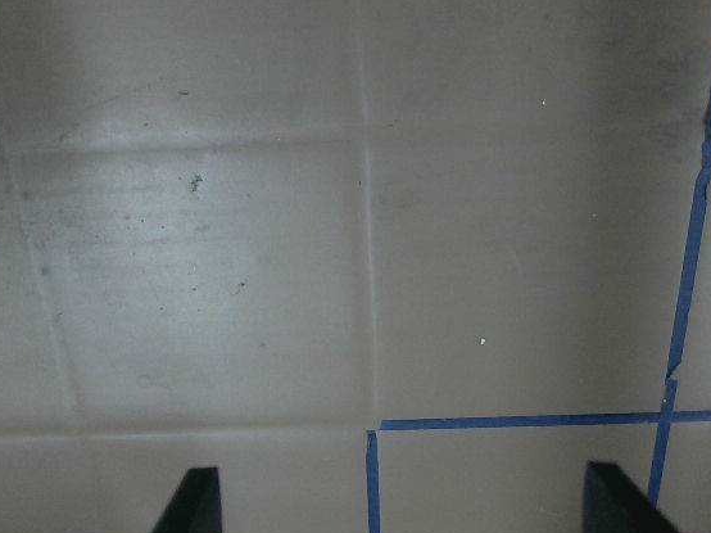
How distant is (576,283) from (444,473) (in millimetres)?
197

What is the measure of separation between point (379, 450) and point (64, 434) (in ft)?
0.878

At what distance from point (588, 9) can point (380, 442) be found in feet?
1.172

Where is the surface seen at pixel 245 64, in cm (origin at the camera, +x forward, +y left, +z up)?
(39.5, 7.3, 13.4)

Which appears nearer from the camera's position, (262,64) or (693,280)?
(262,64)

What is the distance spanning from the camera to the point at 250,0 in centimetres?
37.9

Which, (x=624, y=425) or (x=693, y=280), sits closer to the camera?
(x=693, y=280)

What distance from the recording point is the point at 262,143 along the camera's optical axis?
1.360 feet

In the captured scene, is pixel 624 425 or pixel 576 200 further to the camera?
pixel 624 425

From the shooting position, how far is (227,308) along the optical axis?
46.0 cm

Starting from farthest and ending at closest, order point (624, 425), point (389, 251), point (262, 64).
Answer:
1. point (624, 425)
2. point (389, 251)
3. point (262, 64)

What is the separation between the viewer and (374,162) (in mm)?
415

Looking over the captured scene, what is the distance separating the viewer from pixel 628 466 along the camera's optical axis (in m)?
0.499

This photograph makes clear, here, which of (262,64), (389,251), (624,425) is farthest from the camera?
(624,425)

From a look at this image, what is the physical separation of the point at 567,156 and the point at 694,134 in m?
0.086

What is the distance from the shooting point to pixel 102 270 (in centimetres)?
45.2

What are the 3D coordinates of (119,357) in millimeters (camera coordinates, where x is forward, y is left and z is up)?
(478, 189, -73)

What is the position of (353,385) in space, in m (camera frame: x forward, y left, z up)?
(0.478, 0.002, -0.096)

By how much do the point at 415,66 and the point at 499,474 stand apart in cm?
34.1

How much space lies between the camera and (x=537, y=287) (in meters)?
0.443

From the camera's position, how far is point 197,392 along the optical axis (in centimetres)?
48.7

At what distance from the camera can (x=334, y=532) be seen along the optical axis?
535 mm

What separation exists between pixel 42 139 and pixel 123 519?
0.340m
